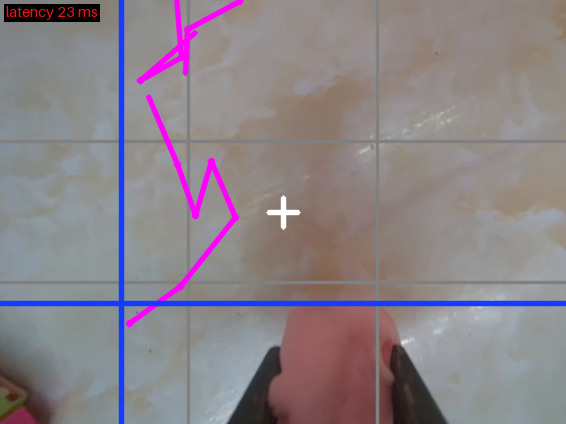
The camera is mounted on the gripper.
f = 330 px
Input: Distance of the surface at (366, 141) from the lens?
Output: The surface at (366, 141) sits about 115 mm away.
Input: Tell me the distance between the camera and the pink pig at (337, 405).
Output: 84 mm from the camera.
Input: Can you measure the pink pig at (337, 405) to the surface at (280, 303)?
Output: Roughly 49 mm in a straight line.
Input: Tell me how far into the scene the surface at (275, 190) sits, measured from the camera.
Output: It's 123 mm away.
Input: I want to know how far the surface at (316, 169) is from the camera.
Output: It's about 119 mm away.
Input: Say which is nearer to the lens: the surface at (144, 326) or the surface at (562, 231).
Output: The surface at (562, 231) is in front.
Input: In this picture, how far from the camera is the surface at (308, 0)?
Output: About 110 mm from the camera.
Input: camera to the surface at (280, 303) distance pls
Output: It's about 129 mm away.
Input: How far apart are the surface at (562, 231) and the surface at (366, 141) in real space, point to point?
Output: The distance is about 79 mm.
